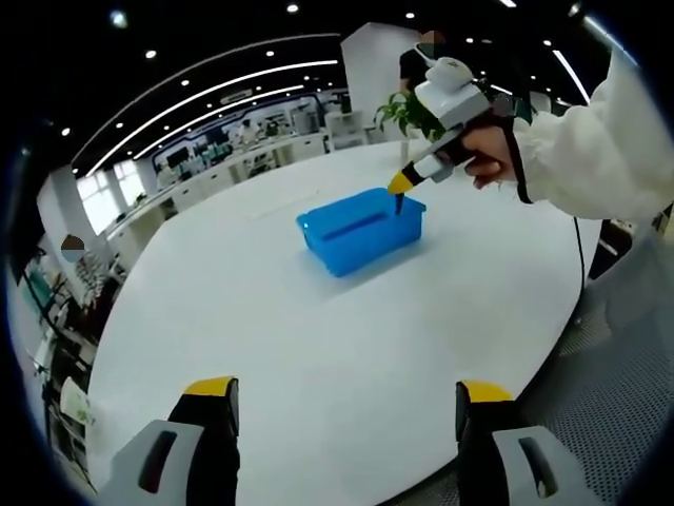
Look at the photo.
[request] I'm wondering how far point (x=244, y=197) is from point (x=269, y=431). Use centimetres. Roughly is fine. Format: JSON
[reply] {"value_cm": 73}
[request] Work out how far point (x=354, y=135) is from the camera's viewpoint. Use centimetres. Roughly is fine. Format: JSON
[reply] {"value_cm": 245}
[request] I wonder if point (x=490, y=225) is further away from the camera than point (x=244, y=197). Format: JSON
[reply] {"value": false}
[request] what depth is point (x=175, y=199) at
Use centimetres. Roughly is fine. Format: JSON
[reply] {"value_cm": 192}
